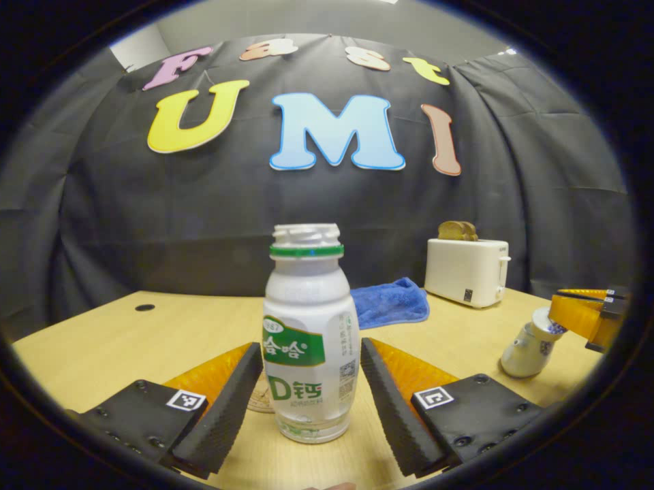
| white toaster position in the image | x=466, y=271 |
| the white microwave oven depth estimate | not in the image |
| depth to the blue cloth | 40.4 cm |
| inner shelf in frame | no |
